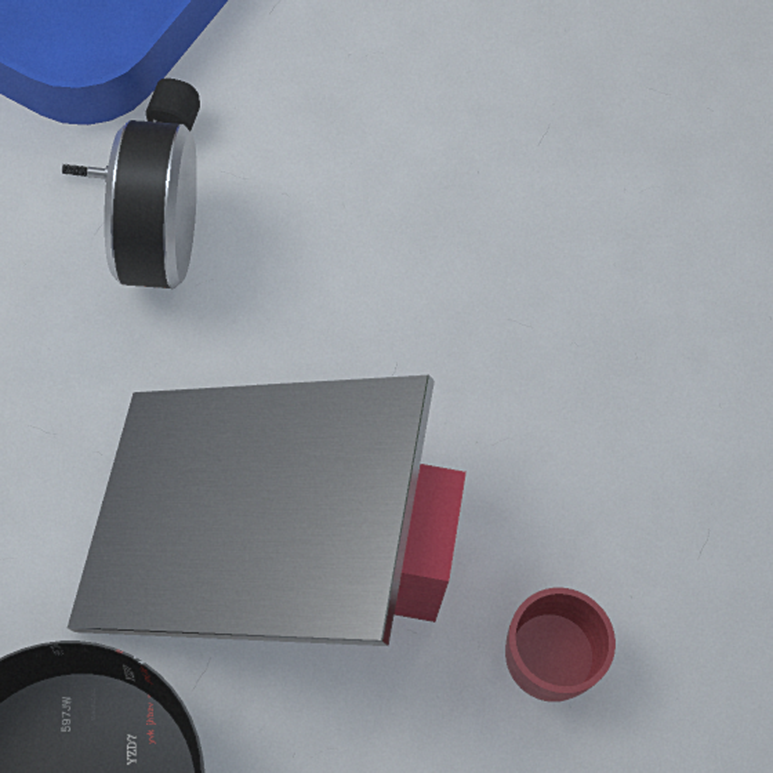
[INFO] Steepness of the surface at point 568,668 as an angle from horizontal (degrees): 0 deg
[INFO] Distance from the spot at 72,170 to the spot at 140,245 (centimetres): 11.1 centimeters
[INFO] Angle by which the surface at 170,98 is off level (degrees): 1 deg
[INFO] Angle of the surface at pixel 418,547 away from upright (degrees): 90 deg
